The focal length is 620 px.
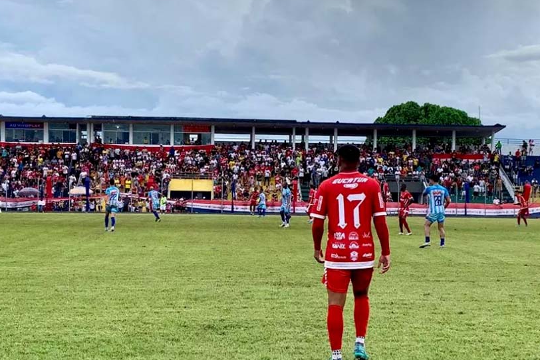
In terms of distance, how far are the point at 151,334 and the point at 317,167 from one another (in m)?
48.7

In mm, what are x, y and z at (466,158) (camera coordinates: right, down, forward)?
(19404, -2167, 60869)

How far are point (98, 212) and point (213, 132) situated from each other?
22790 mm

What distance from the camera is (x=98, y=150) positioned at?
196 ft

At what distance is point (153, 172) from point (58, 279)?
43.2m

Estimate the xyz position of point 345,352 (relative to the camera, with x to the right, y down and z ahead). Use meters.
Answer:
(0.79, 1.80, 6.46)

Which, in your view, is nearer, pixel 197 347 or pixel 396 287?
pixel 197 347

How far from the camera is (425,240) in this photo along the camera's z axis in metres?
18.7

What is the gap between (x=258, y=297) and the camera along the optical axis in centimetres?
958

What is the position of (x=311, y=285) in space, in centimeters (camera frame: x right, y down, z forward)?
(73, 185, 1084)

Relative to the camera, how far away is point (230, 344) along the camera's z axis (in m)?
6.74

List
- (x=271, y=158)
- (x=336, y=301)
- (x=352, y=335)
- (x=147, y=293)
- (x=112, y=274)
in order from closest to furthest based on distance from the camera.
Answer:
1. (x=336, y=301)
2. (x=352, y=335)
3. (x=147, y=293)
4. (x=112, y=274)
5. (x=271, y=158)

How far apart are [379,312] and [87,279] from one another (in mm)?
5596

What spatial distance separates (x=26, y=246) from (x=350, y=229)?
549 inches

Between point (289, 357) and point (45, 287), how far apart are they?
19.0ft

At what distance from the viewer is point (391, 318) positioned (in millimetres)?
8125

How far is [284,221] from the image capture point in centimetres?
3014

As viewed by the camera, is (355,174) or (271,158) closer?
(355,174)

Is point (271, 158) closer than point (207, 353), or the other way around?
point (207, 353)

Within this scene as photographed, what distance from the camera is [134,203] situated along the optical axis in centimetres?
4809

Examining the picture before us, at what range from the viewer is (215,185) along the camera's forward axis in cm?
5146

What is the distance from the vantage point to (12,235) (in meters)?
21.7

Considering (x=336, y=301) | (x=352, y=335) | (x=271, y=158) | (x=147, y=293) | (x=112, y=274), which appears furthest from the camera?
(x=271, y=158)
